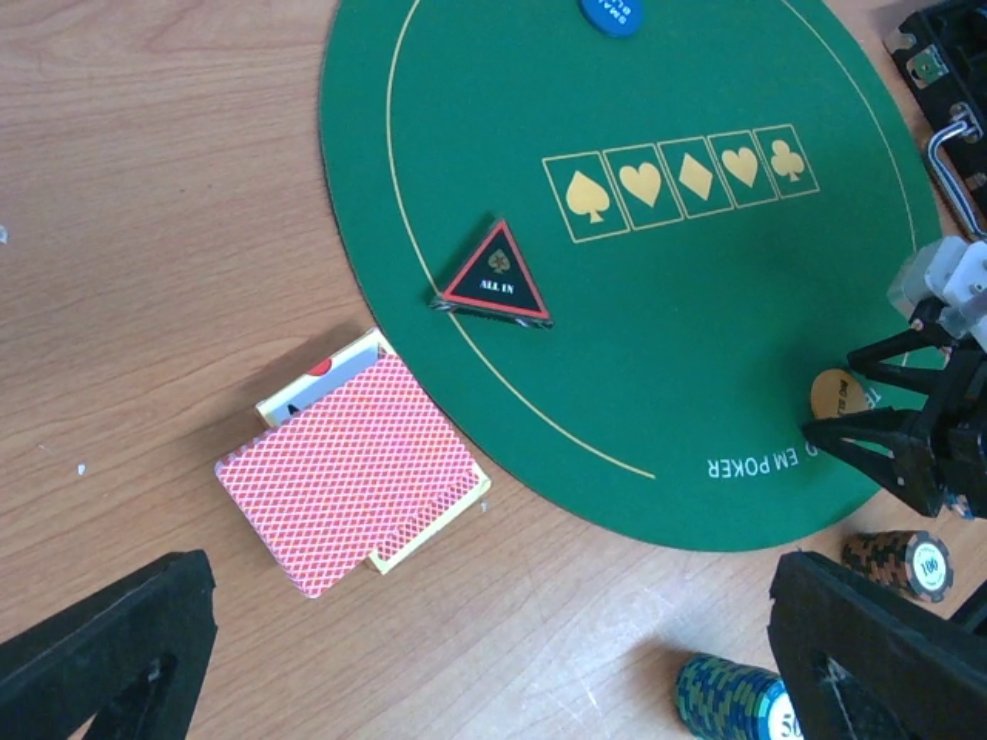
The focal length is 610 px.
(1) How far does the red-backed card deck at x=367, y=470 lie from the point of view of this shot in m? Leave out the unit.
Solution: 0.255
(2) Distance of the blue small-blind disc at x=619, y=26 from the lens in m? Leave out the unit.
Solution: 0.404
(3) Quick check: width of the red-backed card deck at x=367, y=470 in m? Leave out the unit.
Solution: 0.090
